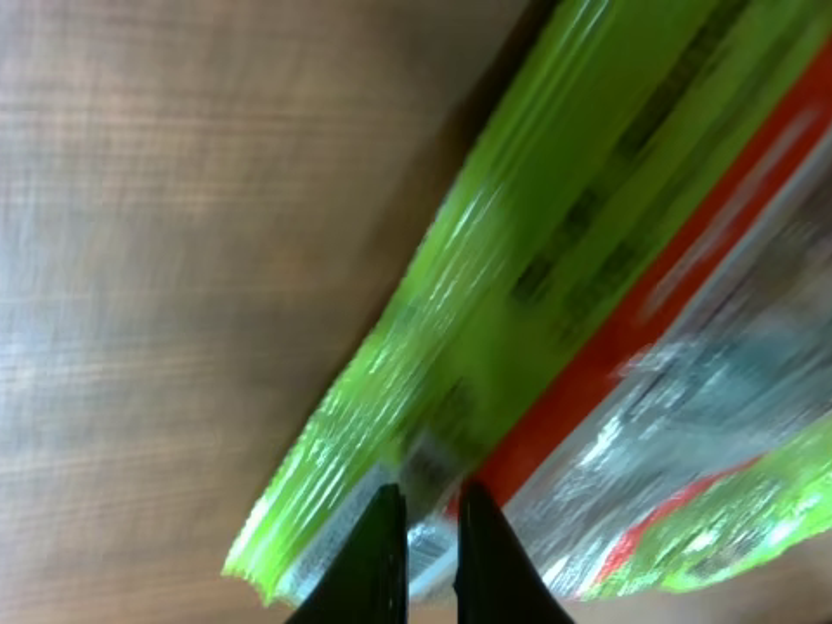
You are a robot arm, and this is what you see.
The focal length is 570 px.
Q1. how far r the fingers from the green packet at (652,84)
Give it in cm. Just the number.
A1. 7.3

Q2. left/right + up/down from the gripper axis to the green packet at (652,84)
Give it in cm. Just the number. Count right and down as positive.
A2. 2.9, -6.7

